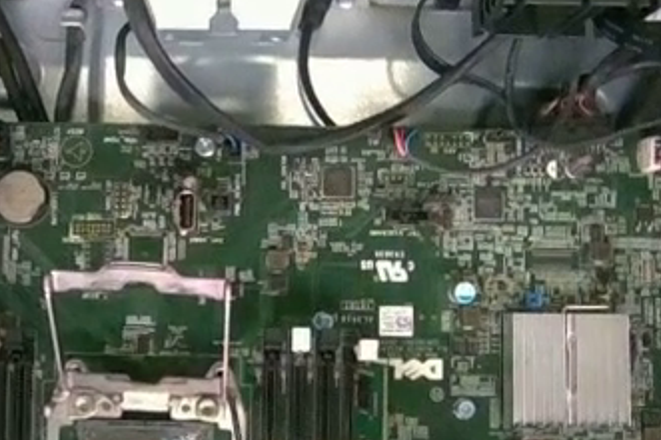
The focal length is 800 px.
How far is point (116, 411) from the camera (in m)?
0.299
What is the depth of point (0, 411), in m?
0.299
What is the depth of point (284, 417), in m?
0.297
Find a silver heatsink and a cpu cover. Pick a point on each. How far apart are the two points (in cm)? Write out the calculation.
Silver heatsink: at (566, 369), depth ≈ 29.1 cm
Cpu cover: at (142, 283), depth ≈ 30.4 cm
Gap across the image ≈ 16.0 cm
Depth gap = 30.4 - 29.1 = 1.3 cm
Total distance = √(gap across the image² + depth gap²) = √(16.0² + 1.3²) = 16.1 cm
